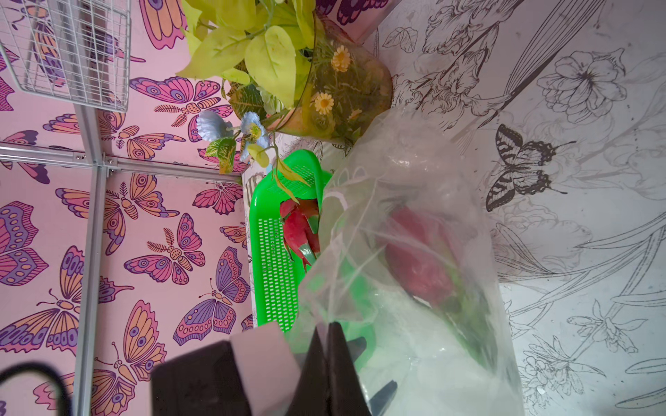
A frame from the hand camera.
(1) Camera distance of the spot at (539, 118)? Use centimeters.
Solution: Roughly 23.9 centimeters.
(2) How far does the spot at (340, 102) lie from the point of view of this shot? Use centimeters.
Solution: 32.0 centimeters from the camera.
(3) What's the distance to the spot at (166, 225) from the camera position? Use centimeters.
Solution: Roughly 75.7 centimeters.
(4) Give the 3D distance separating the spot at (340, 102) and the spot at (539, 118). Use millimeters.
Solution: Roughly 221 millimeters in a straight line.
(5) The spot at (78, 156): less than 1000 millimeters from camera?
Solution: Yes.
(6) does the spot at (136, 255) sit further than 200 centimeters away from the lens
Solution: No.
